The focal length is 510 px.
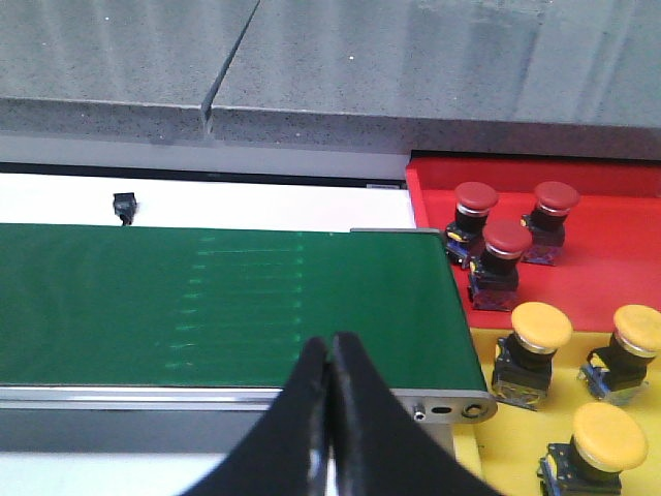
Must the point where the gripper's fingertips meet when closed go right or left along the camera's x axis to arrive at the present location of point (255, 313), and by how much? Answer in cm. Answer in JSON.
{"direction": "left", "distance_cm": 5.1}

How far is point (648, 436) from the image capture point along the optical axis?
35.7cm

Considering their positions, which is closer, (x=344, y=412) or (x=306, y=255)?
(x=344, y=412)

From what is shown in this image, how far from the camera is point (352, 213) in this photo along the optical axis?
555 millimetres

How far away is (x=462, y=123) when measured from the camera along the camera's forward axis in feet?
1.744

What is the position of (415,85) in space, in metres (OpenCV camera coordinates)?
(0.103, -0.175, 0.594)

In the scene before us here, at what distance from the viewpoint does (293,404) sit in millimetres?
83

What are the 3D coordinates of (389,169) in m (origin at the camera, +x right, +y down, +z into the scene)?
(0.073, -0.076, 0.589)

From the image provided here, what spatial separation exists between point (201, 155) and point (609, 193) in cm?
46.9

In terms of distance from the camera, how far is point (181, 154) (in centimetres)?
57.9

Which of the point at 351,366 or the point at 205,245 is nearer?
the point at 351,366

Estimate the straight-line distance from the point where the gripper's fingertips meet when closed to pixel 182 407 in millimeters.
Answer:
216

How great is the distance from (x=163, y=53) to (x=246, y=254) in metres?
0.374

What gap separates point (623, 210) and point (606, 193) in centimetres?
2.9

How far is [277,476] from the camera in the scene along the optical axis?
0.064 m

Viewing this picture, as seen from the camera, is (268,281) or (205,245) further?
(205,245)

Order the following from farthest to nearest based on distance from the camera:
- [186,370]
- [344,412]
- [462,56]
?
1. [462,56]
2. [186,370]
3. [344,412]

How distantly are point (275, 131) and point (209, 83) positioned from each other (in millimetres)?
101

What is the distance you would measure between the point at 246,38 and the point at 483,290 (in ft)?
1.575

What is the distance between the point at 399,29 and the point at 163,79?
36.5cm

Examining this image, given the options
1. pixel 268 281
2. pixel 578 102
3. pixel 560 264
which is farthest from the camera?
pixel 578 102

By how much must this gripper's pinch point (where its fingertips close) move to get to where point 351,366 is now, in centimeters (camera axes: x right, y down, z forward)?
(0.2, -0.8, -2.1)

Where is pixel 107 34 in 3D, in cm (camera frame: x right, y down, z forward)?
(-29.2, -26.8, 68.4)

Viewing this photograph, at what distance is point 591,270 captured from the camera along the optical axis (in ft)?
1.604

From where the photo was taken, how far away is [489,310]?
440 millimetres

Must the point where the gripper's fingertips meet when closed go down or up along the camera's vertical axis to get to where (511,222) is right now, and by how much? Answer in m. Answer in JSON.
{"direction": "up", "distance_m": 0.043}

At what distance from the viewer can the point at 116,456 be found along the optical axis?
33.6cm
